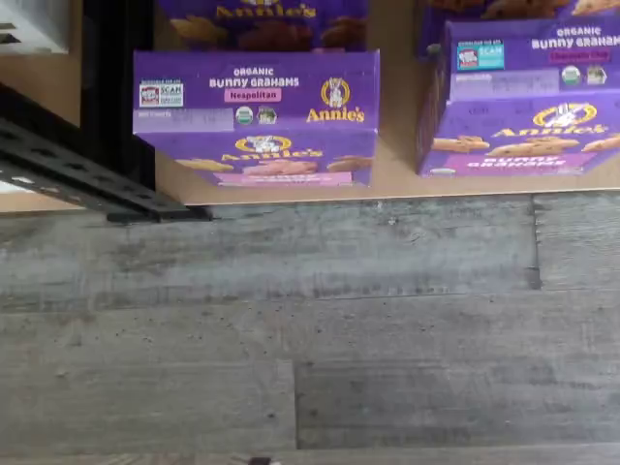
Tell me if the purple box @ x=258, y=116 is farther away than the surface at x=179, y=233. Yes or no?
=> No
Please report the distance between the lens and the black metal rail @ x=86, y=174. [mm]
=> 388
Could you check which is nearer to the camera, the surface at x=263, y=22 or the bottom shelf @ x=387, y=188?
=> surface at x=263, y=22
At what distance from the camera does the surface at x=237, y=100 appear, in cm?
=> 32.1
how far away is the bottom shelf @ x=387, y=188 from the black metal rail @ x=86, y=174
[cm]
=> 25.0
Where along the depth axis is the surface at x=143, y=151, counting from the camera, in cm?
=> 50.8
